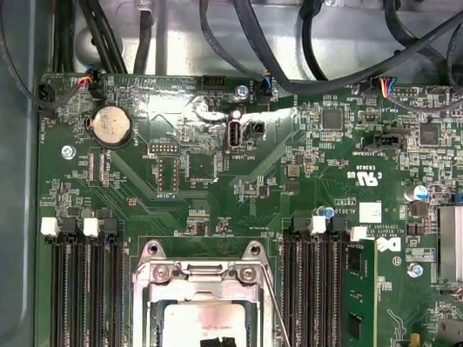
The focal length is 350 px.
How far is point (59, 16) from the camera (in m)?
0.202
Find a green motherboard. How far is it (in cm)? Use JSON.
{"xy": [319, 195], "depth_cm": 19.4}
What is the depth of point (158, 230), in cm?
18.8
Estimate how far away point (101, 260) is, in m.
0.183
